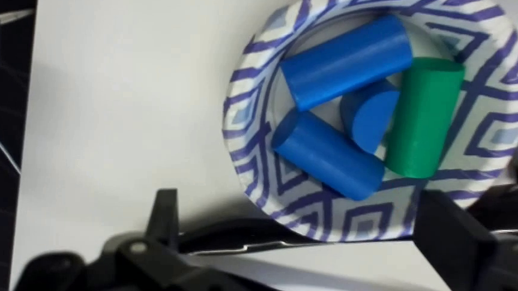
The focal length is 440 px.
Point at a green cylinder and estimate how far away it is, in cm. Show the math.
Location: (426, 117)
Endpoints: (406, 175), (438, 58)
Apparent size = sqrt((438 - 406)^2 + (175 - 58)^2) = 121 px
True size: about 6.5 cm
Distance = focal length * true size / apparent size = 440 * 6.5 / 121 = 23.6 cm
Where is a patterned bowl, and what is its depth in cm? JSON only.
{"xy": [497, 132], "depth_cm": 22.9}
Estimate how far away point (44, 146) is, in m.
0.280
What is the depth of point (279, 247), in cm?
26.8
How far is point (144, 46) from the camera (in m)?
0.248
